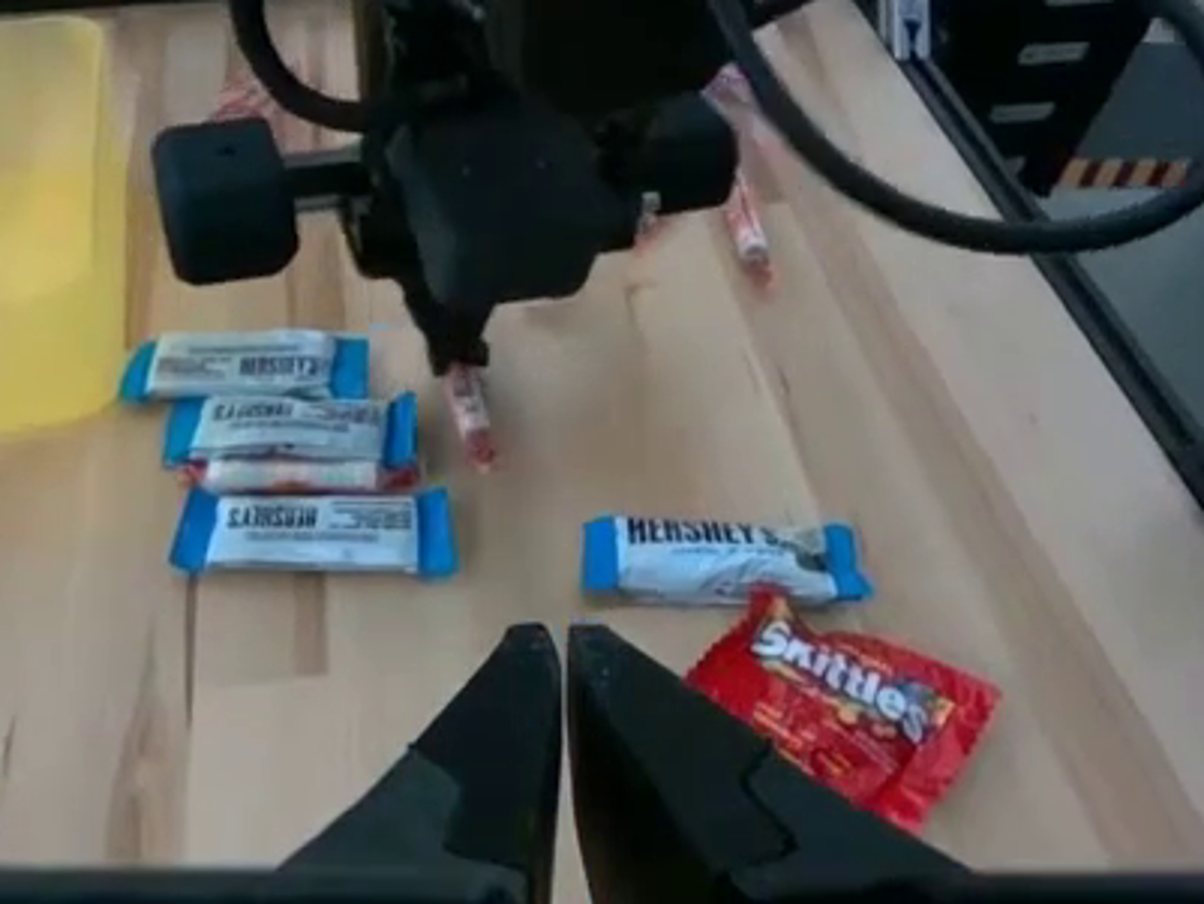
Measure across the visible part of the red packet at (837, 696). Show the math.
Real span: about 7.7 cm
Edge pixels: (726, 637), (964, 764)
Apparent span = sqrt((964 - 726)^2 + (764 - 637)^2) = 270 px
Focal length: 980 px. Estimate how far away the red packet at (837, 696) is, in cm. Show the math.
Depth = focal length * real span / apparent span = 980 * 7.7 / 270 = 27.9 cm
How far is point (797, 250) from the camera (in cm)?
43.3
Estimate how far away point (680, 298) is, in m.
0.415
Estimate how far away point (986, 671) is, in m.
0.313
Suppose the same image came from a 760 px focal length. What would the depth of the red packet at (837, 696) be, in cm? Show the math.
Depth = focal length * real span / apparent span = 760 * 7.7 / 270 = 21.7 cm
